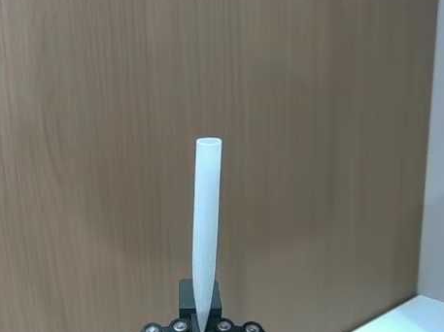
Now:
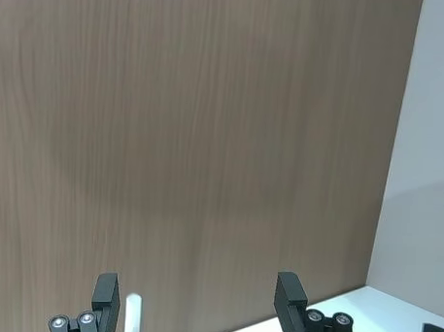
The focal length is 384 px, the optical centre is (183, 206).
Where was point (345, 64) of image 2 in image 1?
[368, 75]
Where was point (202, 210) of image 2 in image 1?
[242, 248]
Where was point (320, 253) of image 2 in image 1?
[365, 270]
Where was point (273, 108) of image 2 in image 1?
[301, 132]
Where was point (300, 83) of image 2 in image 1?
[325, 103]
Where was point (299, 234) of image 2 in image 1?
[342, 254]
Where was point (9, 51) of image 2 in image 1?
[33, 126]
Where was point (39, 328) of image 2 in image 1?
out of view
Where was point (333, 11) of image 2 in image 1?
[349, 24]
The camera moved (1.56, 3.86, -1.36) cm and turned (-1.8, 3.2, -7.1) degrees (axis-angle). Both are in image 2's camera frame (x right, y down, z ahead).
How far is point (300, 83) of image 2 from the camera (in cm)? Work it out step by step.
In image 1: (325, 103)
Lens distortion: small
Corrected for the turn = (325, 103) rotated by (1.8, -3.2, 7.1) degrees = (314, 109)
Disparity in y = 109 − 83 = 26 px
Pixels from centre = 109 − 206 = -97 px
Depth = (focal length × move down − pixels from centre × move ahead) / disparity = (384 × 3.86 − (-97) × (-1.36)) / 26 = (1482.24 − 131.92) / 26 = 1350.32 / 26 = 51.9 cm
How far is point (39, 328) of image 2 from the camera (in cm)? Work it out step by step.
In image 1: out of view, so can't triangulate
Depth ≈ 39.3 cm
